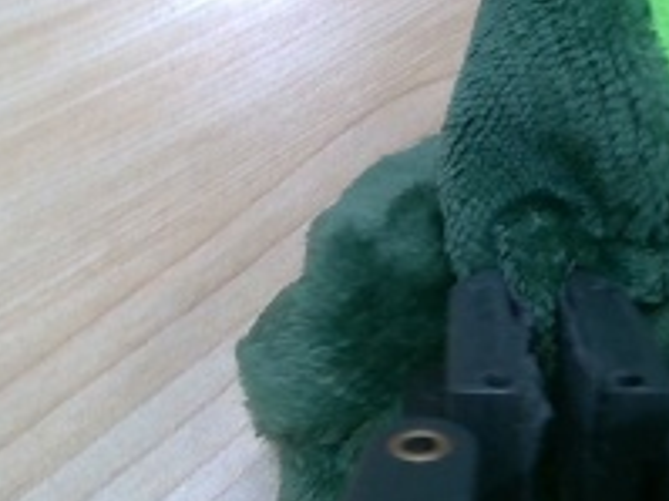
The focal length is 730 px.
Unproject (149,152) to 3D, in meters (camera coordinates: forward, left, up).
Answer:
(0.186, 0.043, 0.023)

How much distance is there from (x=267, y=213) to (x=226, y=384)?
0.140 feet

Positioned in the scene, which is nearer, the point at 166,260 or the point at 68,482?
the point at 68,482

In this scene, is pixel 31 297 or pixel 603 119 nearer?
pixel 603 119

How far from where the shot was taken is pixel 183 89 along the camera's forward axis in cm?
19.6

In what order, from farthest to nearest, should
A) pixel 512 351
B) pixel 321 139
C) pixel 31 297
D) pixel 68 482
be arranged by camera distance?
pixel 321 139, pixel 31 297, pixel 68 482, pixel 512 351

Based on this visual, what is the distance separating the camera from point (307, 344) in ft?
0.312

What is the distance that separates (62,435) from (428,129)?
0.109 m

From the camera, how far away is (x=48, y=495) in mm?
145

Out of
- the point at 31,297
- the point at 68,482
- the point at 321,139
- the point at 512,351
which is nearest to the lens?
the point at 512,351

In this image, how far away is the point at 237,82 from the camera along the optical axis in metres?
0.197

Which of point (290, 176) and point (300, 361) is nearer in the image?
point (300, 361)

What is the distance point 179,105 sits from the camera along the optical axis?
0.635 feet

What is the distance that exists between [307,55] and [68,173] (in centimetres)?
6.7

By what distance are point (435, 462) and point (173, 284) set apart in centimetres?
11.1

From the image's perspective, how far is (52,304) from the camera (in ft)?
0.544

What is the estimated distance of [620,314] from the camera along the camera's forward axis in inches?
3.33

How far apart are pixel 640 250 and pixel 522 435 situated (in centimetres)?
3.7

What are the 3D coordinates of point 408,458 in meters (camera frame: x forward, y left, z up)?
(0.066, -0.007, -0.019)

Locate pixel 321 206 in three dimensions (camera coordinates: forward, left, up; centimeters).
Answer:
(17.7, 0.2, 1.0)

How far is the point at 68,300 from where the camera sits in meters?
0.166

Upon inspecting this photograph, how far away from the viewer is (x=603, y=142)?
9.4 centimetres

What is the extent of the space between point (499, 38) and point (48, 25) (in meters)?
0.148
